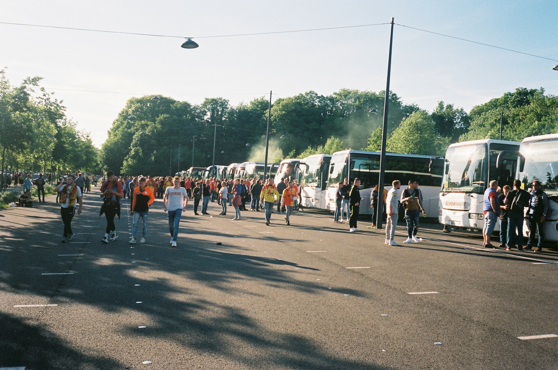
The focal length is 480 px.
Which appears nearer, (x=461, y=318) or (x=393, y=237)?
(x=461, y=318)

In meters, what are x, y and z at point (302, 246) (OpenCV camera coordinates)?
(0.62, 1.62, 12.59)

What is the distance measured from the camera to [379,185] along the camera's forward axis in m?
19.3

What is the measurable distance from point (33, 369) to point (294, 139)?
70598 millimetres

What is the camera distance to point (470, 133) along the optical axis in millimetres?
74125

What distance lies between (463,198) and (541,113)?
167 ft

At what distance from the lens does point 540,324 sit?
579cm

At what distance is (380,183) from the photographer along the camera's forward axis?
19172mm

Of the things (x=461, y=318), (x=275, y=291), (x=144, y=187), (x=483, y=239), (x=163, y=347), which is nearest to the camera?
(x=163, y=347)

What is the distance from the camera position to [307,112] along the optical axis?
75625 millimetres

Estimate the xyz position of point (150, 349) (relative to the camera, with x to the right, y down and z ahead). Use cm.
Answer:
(-124, 158, 461)

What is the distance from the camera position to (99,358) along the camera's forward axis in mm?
4332

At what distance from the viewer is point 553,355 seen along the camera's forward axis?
4.71m

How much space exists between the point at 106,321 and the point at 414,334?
11.4ft

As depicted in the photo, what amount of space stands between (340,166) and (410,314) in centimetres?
1929

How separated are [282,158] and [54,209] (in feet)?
150

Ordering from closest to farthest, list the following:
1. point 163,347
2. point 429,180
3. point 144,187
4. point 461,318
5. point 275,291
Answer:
point 163,347 < point 461,318 < point 275,291 < point 144,187 < point 429,180

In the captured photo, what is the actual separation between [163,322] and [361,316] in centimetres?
238

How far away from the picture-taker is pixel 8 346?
15.1 feet

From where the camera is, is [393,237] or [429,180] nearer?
[393,237]

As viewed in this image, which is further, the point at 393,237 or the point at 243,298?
the point at 393,237

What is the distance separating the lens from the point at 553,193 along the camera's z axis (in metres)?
13.1

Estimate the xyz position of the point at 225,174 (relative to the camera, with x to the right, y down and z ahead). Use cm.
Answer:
(-618, -125, 5578)
